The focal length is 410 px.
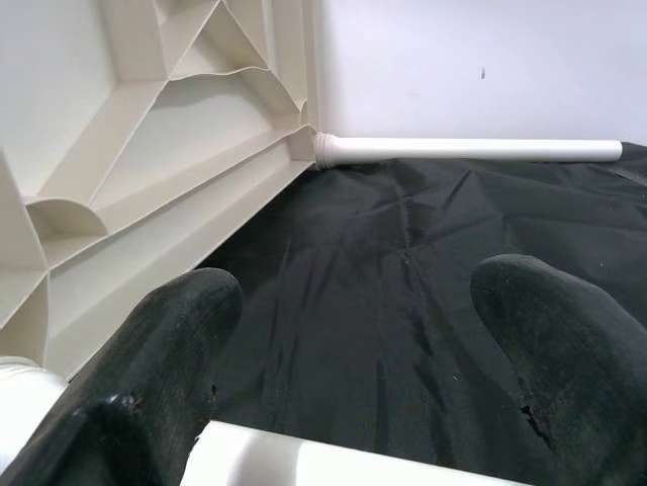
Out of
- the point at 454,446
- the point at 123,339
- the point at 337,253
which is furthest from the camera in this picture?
the point at 337,253

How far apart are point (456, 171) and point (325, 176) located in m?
0.16

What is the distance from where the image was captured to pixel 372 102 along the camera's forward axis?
0.56 m

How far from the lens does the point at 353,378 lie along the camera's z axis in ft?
0.60

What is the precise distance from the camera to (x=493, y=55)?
530mm

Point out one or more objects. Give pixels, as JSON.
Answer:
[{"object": "ribbed underside", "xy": [152, 112]}]

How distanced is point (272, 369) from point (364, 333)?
51 millimetres

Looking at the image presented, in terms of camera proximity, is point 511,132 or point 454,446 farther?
point 511,132

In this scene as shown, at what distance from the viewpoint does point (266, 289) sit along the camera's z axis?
0.26m

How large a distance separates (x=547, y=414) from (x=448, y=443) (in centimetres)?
9.0

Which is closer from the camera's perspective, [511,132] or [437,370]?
[437,370]

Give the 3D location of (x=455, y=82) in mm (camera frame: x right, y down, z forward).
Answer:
(177, -207, 546)

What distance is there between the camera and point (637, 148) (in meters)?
0.54

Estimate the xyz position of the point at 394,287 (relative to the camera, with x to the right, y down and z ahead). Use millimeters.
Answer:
(45, 31, 255)

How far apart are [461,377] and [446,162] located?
1.326 ft

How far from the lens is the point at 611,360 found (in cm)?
6.0

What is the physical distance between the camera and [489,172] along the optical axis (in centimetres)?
49.4

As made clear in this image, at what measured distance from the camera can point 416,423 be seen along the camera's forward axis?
0.16 meters
